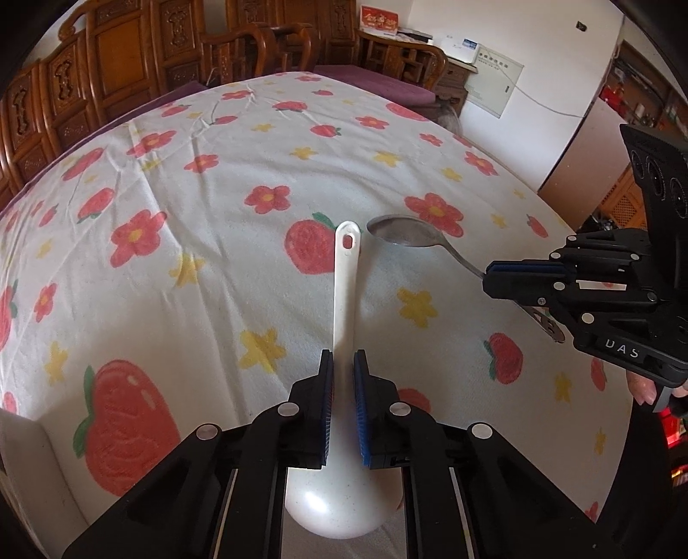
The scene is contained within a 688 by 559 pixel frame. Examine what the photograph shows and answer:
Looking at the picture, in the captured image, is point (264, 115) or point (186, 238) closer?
point (186, 238)

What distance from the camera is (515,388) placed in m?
0.14

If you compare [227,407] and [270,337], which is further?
[270,337]

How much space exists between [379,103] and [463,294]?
1.213 ft

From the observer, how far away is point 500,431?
4.74 inches

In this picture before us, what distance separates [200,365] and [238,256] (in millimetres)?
71

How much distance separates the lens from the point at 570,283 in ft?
0.35

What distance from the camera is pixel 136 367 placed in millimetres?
108

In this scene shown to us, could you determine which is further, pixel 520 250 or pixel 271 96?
pixel 271 96

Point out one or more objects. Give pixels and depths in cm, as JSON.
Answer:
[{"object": "white spoon", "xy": [344, 280], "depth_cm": 15.3}, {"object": "flowered tablecloth", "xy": [214, 267], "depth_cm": 14.8}]

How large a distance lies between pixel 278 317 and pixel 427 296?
9.1 cm

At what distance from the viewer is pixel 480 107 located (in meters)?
1.17

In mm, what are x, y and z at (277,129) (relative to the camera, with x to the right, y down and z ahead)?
(-74, -185, 253)

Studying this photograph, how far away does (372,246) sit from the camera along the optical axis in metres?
0.18

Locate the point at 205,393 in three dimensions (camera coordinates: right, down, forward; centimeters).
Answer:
(-6.8, 5.0, 11.1)

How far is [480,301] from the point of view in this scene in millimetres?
167

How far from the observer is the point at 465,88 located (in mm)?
1138

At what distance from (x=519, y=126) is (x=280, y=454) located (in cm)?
176.3
